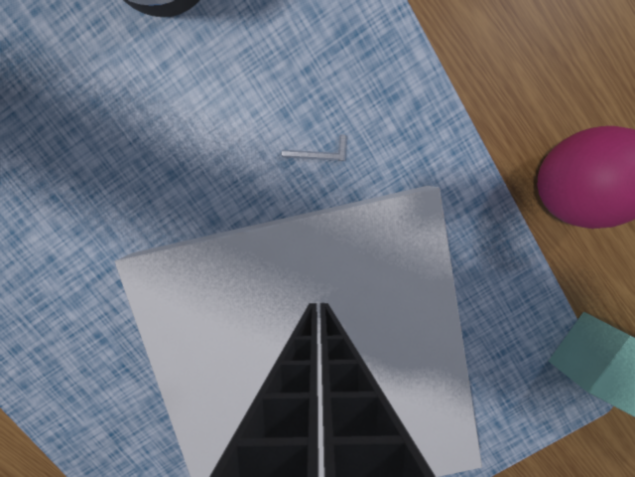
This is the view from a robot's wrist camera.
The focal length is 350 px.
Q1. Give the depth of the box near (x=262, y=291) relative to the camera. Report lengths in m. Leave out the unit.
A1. 0.210

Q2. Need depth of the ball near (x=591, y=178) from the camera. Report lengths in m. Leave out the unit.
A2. 0.175

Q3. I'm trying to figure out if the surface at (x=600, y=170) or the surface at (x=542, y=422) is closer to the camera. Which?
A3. surface at (x=600, y=170)

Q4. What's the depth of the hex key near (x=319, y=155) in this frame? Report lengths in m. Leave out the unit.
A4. 0.213

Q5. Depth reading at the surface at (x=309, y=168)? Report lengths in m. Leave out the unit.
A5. 0.218

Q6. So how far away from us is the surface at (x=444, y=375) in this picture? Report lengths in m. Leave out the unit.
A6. 0.224

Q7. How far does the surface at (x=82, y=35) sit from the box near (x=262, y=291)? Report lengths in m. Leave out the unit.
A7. 0.182

